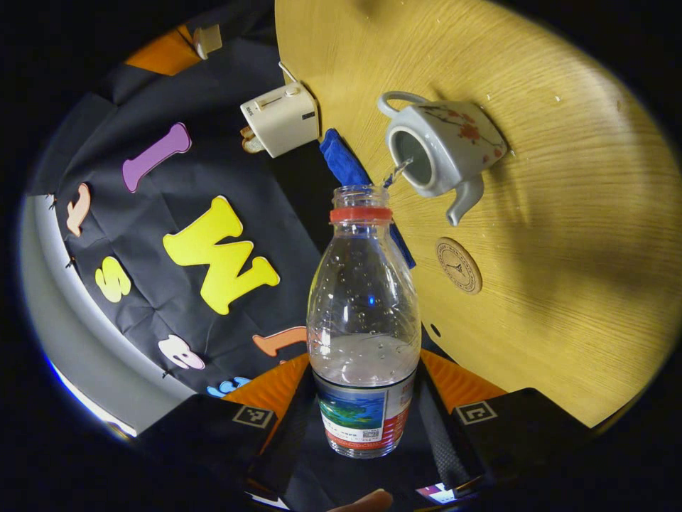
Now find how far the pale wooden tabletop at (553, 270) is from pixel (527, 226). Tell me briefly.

Looks like 4.5 centimetres.

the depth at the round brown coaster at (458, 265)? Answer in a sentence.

It's roughly 26.6 centimetres from the lens.

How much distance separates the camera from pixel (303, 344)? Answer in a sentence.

I'd say 69.3 centimetres.

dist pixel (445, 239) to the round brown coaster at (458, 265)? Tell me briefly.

4.3 centimetres

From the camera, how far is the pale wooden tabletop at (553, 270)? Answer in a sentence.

That's 11.4 centimetres.

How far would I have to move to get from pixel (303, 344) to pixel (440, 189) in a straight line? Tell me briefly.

Estimated: 71.7 centimetres.

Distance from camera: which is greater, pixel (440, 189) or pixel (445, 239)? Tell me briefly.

Pixel (445, 239), by depth.

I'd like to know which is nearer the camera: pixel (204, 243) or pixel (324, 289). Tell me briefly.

pixel (324, 289)

